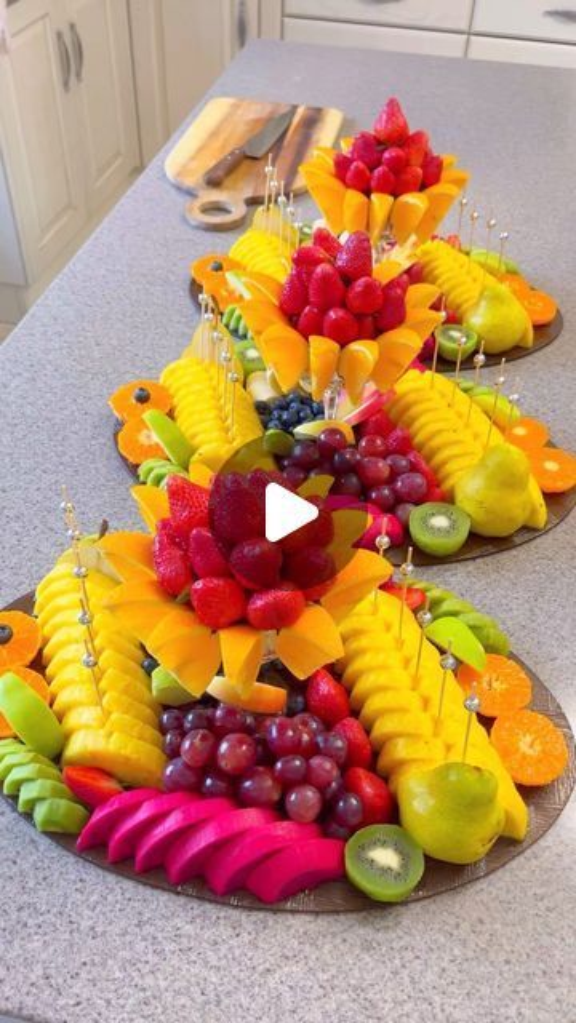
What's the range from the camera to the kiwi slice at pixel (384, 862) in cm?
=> 106.7 cm
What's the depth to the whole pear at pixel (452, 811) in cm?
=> 105.0 cm
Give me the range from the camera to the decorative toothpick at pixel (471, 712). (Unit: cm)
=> 107.1 cm
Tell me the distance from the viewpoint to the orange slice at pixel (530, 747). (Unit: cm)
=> 114.6 cm
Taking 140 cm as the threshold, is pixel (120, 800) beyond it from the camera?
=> no
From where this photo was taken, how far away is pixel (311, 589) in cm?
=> 105.3 cm
